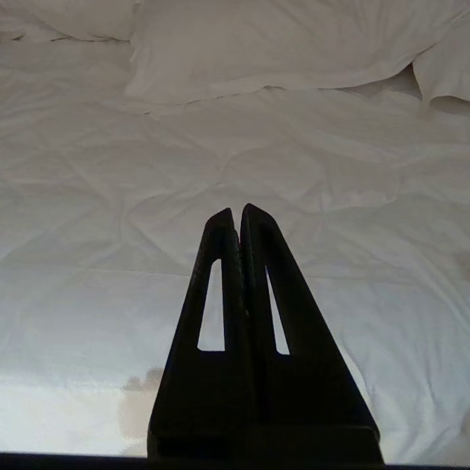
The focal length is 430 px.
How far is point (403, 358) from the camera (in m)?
0.477
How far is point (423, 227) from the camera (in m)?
0.611
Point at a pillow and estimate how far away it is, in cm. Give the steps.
Location: (218, 47)
Opposite edges: (134, 51), (420, 51)
Apparent span = 420 - 134 = 286 px
True span ≈ 60.4 cm
Distance from the camera = focal length · true span / apparent span = 430 · 60.4 / 286 = 90.8 cm
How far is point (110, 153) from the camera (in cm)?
76.5
